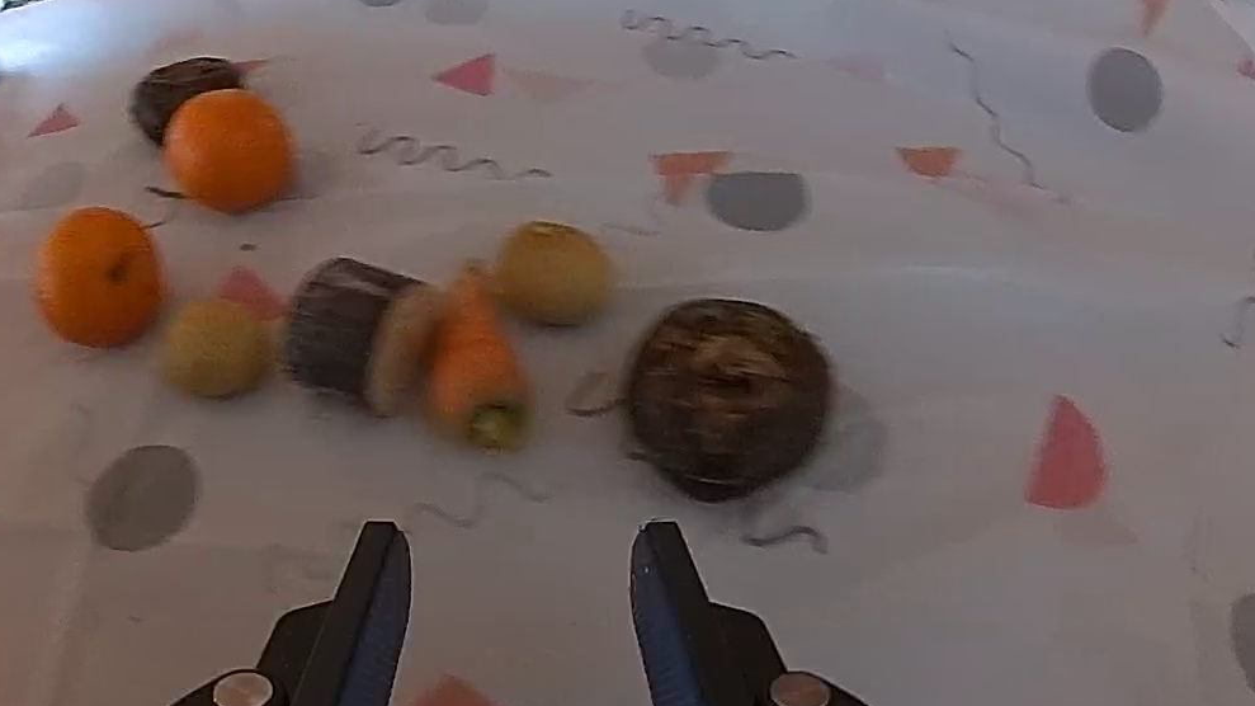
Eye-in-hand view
[request] How much is the width of the carrot?
[reply] 1.8 cm.
[request] Kindly provide the distance between the carrot at pixel column 475, row 373 and the yellow fruit at pixel column 215, row 351.
Options: 23.0 cm | 6.5 cm | 12.3 cm
[reply] 6.5 cm
